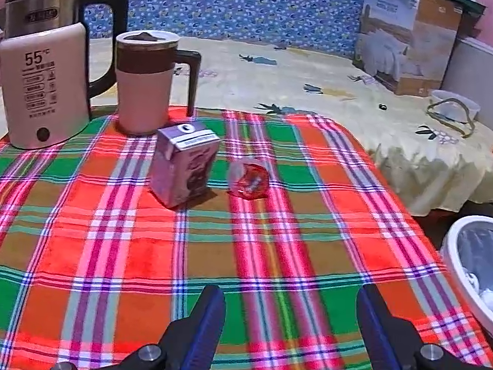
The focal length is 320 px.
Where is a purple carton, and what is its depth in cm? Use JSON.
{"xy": [186, 168], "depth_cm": 27.3}
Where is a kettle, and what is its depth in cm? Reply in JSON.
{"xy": [40, 91], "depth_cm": 28.3}
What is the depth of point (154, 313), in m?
0.203
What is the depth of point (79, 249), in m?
0.224
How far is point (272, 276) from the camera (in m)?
0.255
